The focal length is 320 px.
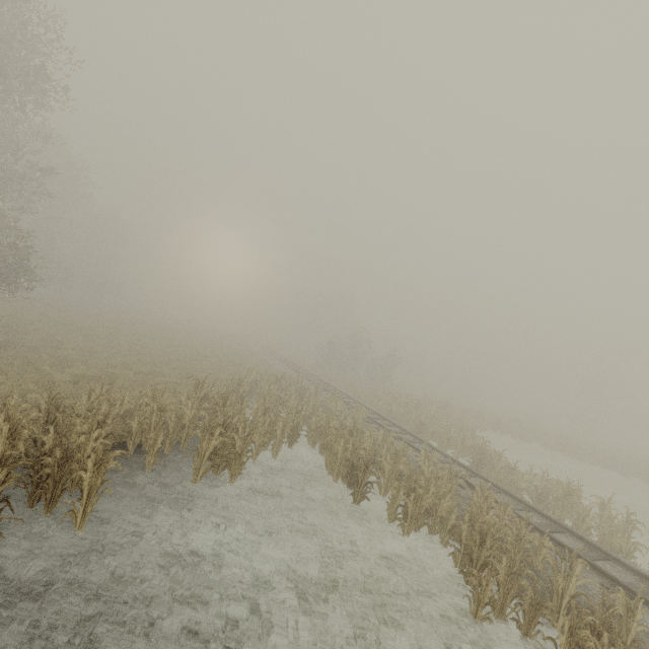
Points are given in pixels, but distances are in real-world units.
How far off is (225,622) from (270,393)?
12.1 meters

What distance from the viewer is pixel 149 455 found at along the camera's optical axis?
8.95 m

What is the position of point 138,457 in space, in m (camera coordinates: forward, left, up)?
(9.69, 5.56, -3.98)

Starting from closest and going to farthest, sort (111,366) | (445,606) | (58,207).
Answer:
(445,606)
(111,366)
(58,207)

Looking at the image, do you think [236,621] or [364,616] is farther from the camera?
[364,616]

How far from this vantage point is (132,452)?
9.80 metres

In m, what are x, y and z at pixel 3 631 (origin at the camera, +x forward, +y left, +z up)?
(4.44, 4.39, -4.20)

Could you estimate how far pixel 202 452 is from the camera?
9008 millimetres

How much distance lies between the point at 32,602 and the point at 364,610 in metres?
5.68

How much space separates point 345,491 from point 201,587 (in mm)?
6346

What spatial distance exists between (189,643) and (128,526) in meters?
2.94

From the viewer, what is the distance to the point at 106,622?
493cm

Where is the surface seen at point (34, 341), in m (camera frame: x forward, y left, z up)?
(18.48, 16.49, -0.95)

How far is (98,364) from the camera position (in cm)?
1694

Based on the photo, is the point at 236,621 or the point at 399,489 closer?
the point at 236,621

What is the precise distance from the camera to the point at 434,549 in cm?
948

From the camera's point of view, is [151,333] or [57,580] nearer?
[57,580]

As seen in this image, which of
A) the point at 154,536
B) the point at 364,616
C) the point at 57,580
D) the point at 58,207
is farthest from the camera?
the point at 58,207

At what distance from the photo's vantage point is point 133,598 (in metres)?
5.40

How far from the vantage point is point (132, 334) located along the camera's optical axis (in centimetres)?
3027

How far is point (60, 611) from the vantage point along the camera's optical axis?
16.0 ft
